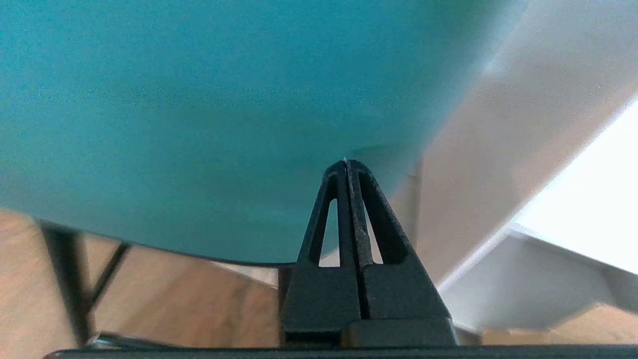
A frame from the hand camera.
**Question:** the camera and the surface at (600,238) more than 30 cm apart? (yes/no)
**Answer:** Yes

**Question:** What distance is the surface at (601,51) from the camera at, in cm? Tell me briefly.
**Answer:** From the viewpoint of this photo, the surface at (601,51) is 38.2 cm away.

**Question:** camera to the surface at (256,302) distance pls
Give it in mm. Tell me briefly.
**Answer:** Looking through the camera, the surface at (256,302) is about 803 mm away.

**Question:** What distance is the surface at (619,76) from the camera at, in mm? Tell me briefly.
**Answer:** The surface at (619,76) lies at roughly 344 mm from the camera.

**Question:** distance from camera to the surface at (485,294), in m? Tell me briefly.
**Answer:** Seen from the camera, the surface at (485,294) lies at a depth of 0.783 m.

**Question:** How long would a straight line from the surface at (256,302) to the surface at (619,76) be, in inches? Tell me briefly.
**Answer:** The estimated distance from the surface at (619,76) to the surface at (256,302) is 31.0 in.

